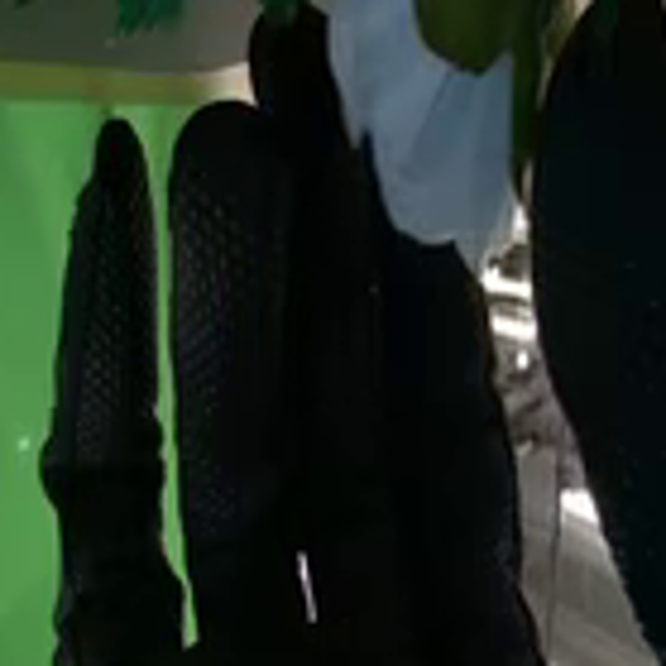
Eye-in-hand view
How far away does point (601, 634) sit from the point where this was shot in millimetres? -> Close to 2548mm.
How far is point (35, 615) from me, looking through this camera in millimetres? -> It's about 1219mm away.
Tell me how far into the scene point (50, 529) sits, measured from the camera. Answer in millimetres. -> It's 1227mm away.
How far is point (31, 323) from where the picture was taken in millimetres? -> It's about 1164mm away.
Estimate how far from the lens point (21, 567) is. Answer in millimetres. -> 1187mm, roughly.
